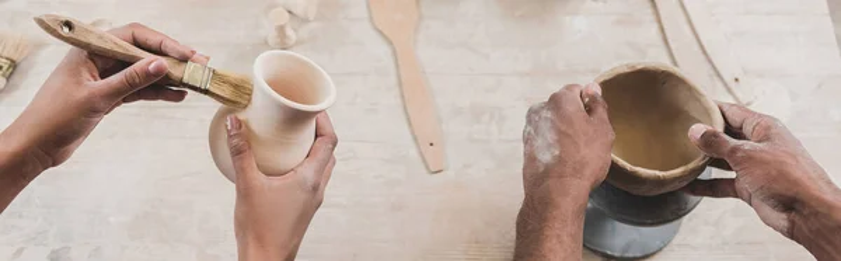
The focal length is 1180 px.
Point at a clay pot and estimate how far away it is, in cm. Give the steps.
Location: (655, 126)
Endpoints: (648, 63), (662, 192)
Size in the image = sqrt((662 - 648)^2 + (192 - 63)^2) = 130 px
True size: about 13.6 cm
Distance from the camera = focal length * true size / size in the image = 1180 * 13.6 / 130 = 123.4 cm
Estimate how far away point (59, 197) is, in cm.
130.8
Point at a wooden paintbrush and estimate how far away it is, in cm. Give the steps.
Location: (133, 54)
Endpoints: (35, 17), (248, 96)
Size in the image = sqrt((248 - 35)^2 + (96 - 17)^2) = 227 px
True size: about 19.9 cm
Distance from the camera = focal length * true size / size in the image = 1180 * 19.9 / 227 = 103.4 cm
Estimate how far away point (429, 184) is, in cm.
132.8
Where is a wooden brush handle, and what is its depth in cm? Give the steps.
Location: (103, 42)
Endpoints: (35, 17), (182, 73)
Size in the image = sqrt((182 - 35)^2 + (73 - 17)^2) = 157 px
True size: about 13.5 cm
Distance from the camera = focal length * true size / size in the image = 1180 * 13.5 / 157 = 101.5 cm
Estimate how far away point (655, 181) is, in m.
1.118
